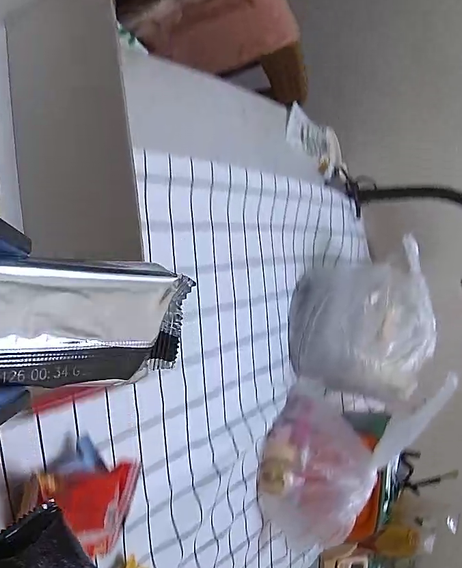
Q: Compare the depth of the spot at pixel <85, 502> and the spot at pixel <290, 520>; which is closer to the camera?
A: the spot at pixel <85, 502>
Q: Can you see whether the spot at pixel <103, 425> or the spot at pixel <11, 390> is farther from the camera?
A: the spot at pixel <103, 425>
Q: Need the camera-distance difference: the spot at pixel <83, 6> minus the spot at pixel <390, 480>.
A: approx. -42.6 cm
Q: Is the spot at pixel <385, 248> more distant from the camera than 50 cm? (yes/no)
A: yes
